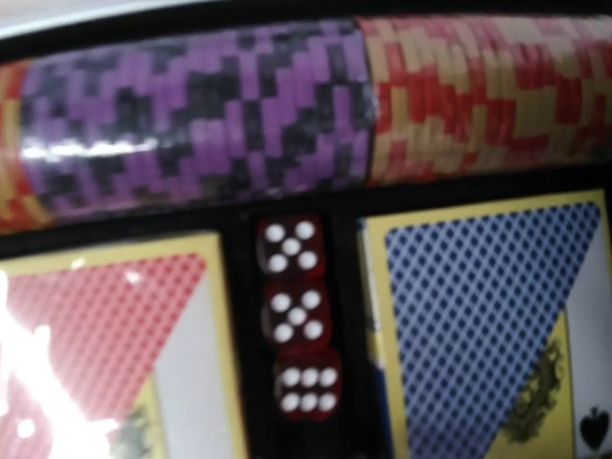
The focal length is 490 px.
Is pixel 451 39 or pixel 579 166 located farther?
pixel 579 166

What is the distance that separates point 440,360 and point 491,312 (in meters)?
0.017

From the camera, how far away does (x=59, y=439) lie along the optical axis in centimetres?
10.1

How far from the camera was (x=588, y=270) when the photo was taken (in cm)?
11.1

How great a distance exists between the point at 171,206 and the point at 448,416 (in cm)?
7.9

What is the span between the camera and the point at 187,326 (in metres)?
0.104

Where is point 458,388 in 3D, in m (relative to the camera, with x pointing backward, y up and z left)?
(-0.107, -0.037, -0.036)

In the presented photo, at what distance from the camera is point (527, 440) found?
0.353ft

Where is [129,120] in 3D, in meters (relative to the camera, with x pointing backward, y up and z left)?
(-0.090, 0.021, 0.033)

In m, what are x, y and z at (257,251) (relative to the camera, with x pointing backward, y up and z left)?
(-0.114, -0.005, 0.010)

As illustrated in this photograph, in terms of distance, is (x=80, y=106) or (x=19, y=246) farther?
(x=19, y=246)

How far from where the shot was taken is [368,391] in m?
0.117

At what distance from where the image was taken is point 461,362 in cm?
10.8

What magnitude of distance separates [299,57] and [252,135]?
1.8 centimetres

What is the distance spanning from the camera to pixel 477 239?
0.360 feet

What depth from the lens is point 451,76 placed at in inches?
3.70

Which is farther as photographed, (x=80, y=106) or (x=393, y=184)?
(x=393, y=184)

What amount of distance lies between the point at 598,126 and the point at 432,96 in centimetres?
4.2

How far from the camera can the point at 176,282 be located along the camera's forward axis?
0.105m

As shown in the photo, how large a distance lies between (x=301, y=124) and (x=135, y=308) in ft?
0.176

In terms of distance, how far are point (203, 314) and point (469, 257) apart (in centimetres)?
6.2
